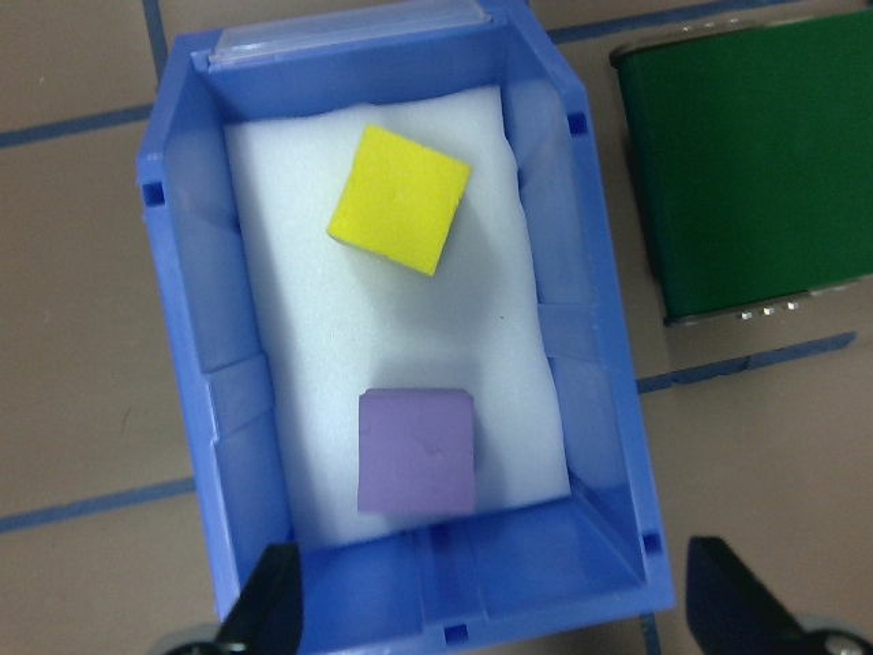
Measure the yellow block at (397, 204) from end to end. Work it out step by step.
Actual size ≈ 6.3 cm
Edge pixels: (378, 254), (421, 144)
Size in pixels = √((421 − 378)² + (254 − 144)²) = 118 px
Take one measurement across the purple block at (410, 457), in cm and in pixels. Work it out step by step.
Actual size ≈ 6.0 cm
Edge pixels: (359, 457), (474, 457)
Size in pixels = 474 − 359 = 115 px
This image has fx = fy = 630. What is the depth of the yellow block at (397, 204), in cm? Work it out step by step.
Depth = focal length × actual size / size in pixels = 630 × 6.3 / 118 = 33.6 cm
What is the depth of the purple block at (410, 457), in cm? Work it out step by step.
Depth = focal length × actual size / size in pixels = 630 × 6.0 / 115 = 32.9 cm
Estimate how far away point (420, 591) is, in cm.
32.1
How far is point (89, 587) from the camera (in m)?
0.400
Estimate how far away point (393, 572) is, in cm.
34.9
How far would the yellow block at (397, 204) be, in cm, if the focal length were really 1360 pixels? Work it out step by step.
Depth = focal length × actual size / size in pixels = 1360 × 6.3 / 118 = 72.6 cm
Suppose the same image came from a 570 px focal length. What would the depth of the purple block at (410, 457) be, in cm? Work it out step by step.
Depth = focal length × actual size / size in pixels = 570 × 6.0 / 115 = 29.7 cm
